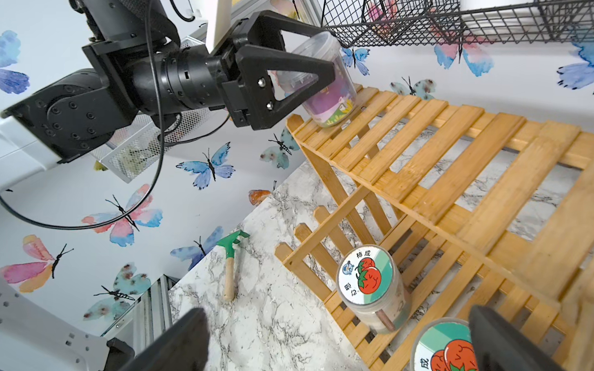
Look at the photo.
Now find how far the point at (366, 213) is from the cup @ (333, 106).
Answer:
346 millimeters.
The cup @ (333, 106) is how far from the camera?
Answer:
266 millimeters.
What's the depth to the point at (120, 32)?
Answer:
239 millimeters.
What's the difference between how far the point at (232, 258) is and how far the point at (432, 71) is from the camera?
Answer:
132 millimeters.
